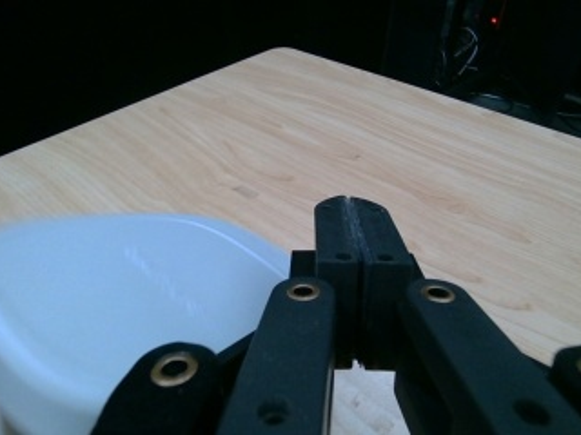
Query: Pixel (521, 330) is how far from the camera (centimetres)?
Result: Approx. 23.1 centimetres
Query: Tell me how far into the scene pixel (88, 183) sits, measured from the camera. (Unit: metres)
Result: Approx. 0.370 metres
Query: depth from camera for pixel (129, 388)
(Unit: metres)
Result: Approx. 0.055 metres
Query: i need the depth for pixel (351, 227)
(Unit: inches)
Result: Approx. 3.8 inches
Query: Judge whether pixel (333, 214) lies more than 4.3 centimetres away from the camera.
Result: Yep
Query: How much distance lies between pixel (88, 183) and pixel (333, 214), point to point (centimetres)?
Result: Approx. 33.1 centimetres
